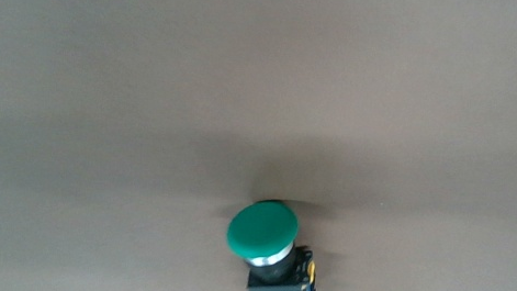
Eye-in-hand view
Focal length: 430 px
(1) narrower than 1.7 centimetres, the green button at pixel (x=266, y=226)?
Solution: no
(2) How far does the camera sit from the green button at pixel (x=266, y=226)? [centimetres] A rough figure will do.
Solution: 23 centimetres
